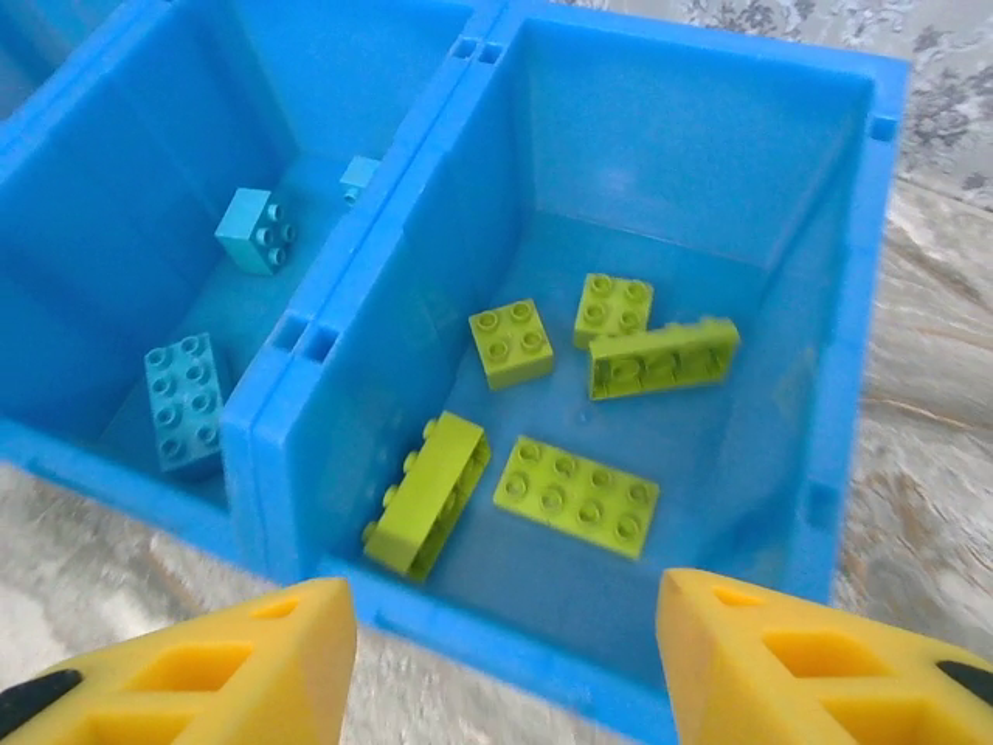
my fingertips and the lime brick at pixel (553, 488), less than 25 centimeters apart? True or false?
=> True.
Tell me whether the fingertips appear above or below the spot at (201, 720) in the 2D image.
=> Above.
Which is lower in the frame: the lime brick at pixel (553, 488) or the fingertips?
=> The fingertips.
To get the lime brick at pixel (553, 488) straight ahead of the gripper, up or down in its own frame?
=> Down.
